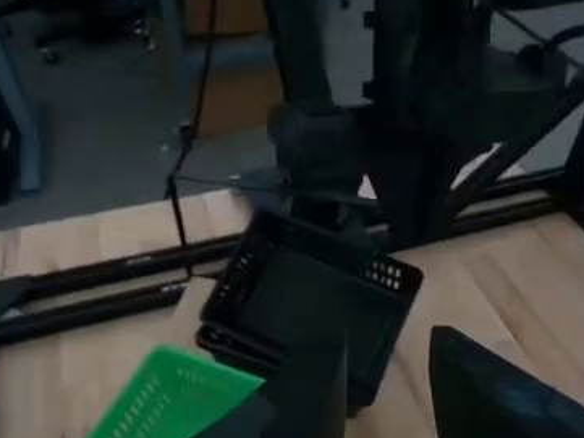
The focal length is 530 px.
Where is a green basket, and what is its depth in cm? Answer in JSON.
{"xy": [180, 393], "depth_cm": 43.3}
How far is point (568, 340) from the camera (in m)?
0.582
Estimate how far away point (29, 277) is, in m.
0.568
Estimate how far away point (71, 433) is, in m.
0.469
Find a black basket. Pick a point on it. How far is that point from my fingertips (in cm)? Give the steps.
Where the fingertips would meet: at (396, 354), depth ≈ 11.0 cm
Black basket: at (306, 288), depth ≈ 47.7 cm
Forward = object depth − fingertip depth = 47.7 − 11.0 = 36.7 cm
Right of the fingertips ≈ -4.8 cm
Down from the fingertips ≈ 0.4 cm
Straight-line distance = √(forward² + right² + down²) = √(36.7² + (-4.8)² + 0.4²) = 37.0 cm
